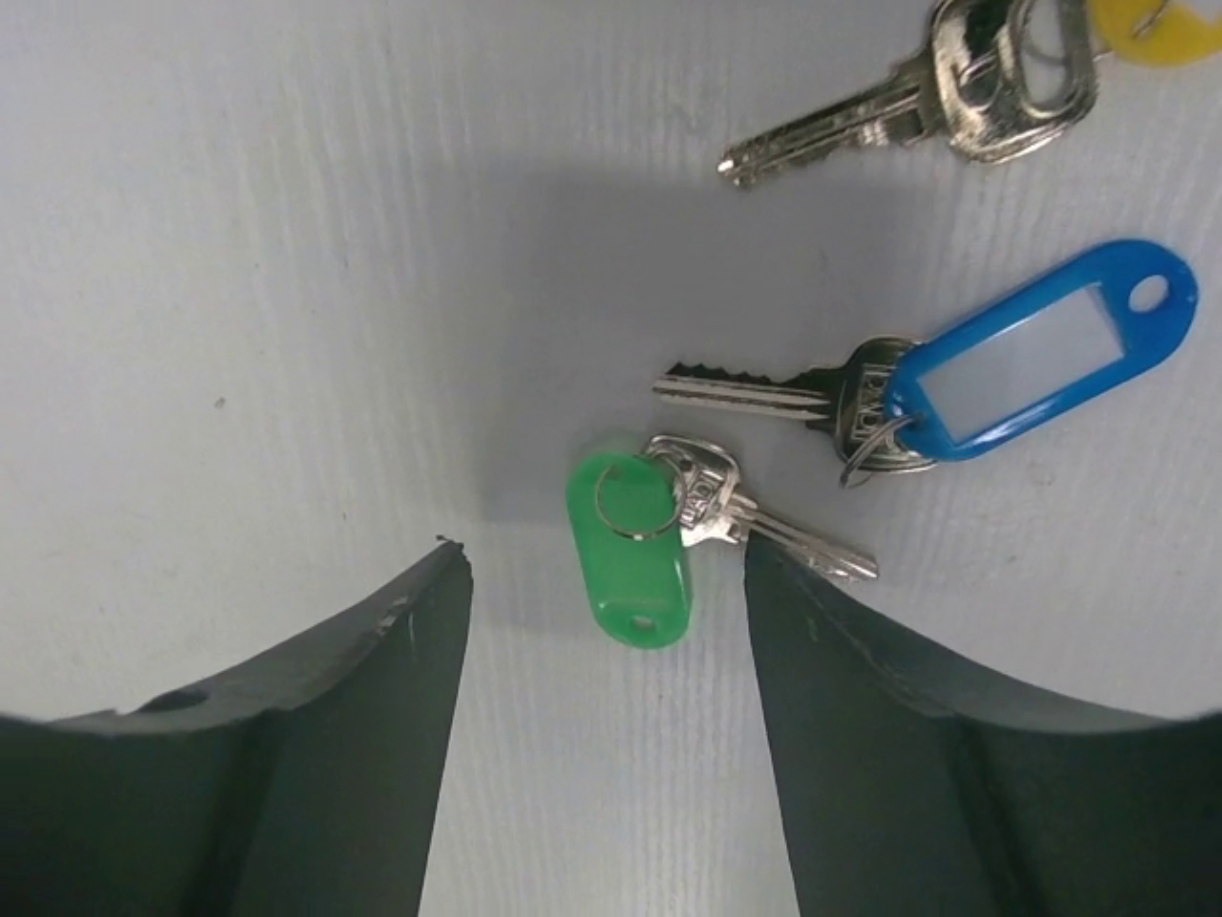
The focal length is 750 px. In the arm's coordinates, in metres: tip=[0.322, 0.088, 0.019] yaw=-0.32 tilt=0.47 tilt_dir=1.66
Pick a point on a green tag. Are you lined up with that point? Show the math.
Green tag: at (638, 593)
Where the gripper would land: (615, 533)
Gap right in the image ~ 0.005 m
Gap up in the image ~ -0.015 m
Image right, in the arm's axes = (cos(yaw), sin(yaw)) = (cos(-0.32), sin(-0.32)) = (0.949, -0.315)
Image up, in the arm's axes = (-sin(yaw), cos(yaw)) = (0.315, 0.949)
Move = gap right * image right + gap up * image up = 0.005 * (0.949, -0.315) + (-0.015) * (0.315, 0.949) = (0.000, -0.016) m
Target = tip + move = (0.322, 0.088) + (0.000, -0.016) = (0.322, 0.072) m
Length of the move = sqrt(0.000**2 + (-0.016)**2) = 0.016 m
Lined up (within 0.02 m)? 0.016 < 0.02, so yes
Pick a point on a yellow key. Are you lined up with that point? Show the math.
Yellow key: at (1156, 33)
Where the gripper would land: (615, 533)
Gap right in the image ~ 0.079 m
Gap up in the image ~ 0.090 m
Image right, in the arm's axes = (cos(yaw), sin(yaw)) = (cos(-0.32), sin(-0.32)) = (0.949, -0.315)
Image up, in the arm's axes = (-sin(yaw), cos(yaw)) = (0.315, 0.949)
Move = gap right * image right + gap up * image up = 0.079 * (0.949, -0.315) + 0.090 * (0.315, 0.949) = (0.103, 0.061) m
Target = tip + move = (0.322, 0.088) + (0.103, 0.061) = (0.425, 0.149) m
Length of the move = sqrt(0.103**2 + 0.061**2) = 0.120 m
Lined up (within 0.02 m)? 0.120 >= 0.02, so no
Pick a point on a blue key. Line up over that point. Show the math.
Blue key: at (1110, 314)
Where the gripper would land: (615, 533)
Gap right in the image ~ 0.082 m
Gap up in the image ~ 0.050 m
Image right, in the arm's axes = (cos(yaw), sin(yaw)) = (cos(-0.32), sin(-0.32)) = (0.949, -0.315)
Image up, in the arm's axes = (-sin(yaw), cos(yaw)) = (0.315, 0.949)
Move = gap right * image right + gap up * image up = 0.082 * (0.949, -0.315) + 0.050 * (0.315, 0.949) = (0.094, 0.022) m
Target = tip + move = (0.322, 0.088) + (0.094, 0.022) = (0.416, 0.110) m
Length of the move = sqrt(0.094**2 + 0.022**2) = 0.097 m
Lined up before moving (within 0.02 m)? 0.097 >= 0.02, so no
